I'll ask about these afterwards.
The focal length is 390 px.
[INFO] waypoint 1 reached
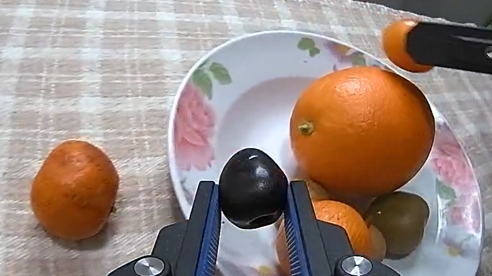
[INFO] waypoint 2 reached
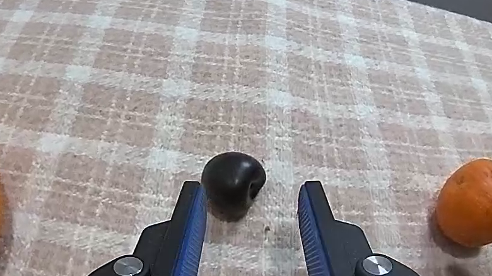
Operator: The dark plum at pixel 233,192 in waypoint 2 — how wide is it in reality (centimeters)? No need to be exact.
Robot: Approximately 2cm.
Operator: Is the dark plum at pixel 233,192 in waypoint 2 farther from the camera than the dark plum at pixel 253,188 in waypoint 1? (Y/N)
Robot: Y.
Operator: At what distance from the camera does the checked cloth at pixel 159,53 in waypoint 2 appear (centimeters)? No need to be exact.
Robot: Approximately 19cm.
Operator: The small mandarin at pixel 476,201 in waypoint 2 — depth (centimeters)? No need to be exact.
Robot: Approximately 13cm.
